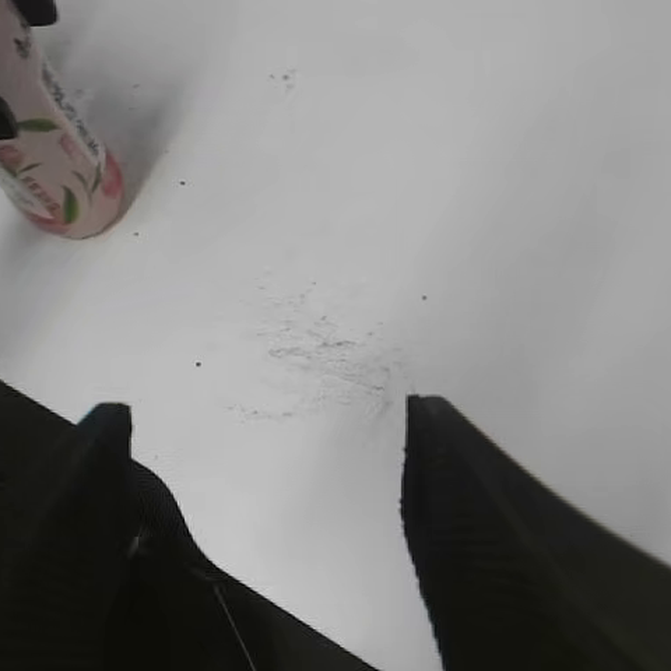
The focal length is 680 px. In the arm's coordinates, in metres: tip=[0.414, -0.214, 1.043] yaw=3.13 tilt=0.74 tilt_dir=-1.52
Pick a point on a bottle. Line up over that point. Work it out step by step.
Bottle: pixel (56, 160)
Where the gripper would land: (289, 507)
Error right in the image ≈ -0.113 m
Error up in the image ≈ 0.169 m
Image right, in the arm's axes = (cos(yaw), sin(yaw)) = (cos(3.13), sin(3.13)) = (-1.000, 0.012)
Image up, in the arm's axes = (-sin(yaw), cos(yaw)) = (-0.012, -1.000)
Move = error right × image right + error up × image up = -0.113 × (-1.000, 0.012) + 0.169 × (-0.012, -1.000) = (0.111, -0.170) m
Target = tip + move = (0.414, -0.214) + (0.111, -0.170) = (0.525, -0.384) m
Length of the move = √(0.111² + (-0.170)²) = 0.203 m
Lined up to begin with (within 0.02 m)? 0.203 ≥ 0.02, so no
